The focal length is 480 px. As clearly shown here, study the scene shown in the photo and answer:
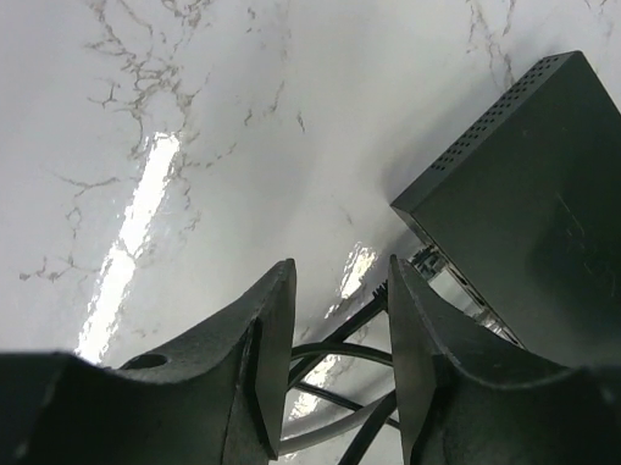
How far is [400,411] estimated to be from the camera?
0.373ft

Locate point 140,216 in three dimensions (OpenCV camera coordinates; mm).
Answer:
(-67, -6, 193)

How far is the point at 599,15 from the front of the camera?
210 millimetres

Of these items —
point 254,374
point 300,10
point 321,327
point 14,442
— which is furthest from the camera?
point 321,327

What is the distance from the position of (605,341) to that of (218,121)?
0.663ft

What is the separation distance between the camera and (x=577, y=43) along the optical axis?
211 millimetres

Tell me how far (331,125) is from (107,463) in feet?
0.564

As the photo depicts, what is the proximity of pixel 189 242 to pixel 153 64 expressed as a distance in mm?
70

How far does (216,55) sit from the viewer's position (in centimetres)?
18.6

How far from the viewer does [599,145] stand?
196 mm

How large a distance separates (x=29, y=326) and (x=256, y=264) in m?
0.090

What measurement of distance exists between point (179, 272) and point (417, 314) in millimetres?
127

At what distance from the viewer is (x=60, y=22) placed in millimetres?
174

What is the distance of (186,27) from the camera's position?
7.14 inches

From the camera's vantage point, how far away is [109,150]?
0.186 m

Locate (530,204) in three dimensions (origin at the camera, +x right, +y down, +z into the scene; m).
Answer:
(0.093, -0.012, 0.195)

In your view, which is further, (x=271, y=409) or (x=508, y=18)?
(x=508, y=18)

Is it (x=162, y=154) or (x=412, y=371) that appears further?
(x=162, y=154)

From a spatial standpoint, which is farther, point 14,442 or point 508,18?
point 508,18

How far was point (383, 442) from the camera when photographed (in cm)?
23.6

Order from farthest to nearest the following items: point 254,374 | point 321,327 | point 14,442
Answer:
point 321,327
point 254,374
point 14,442

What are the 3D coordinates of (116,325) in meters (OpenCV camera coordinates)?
(-0.078, 0.037, 0.200)

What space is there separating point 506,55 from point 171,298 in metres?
0.181
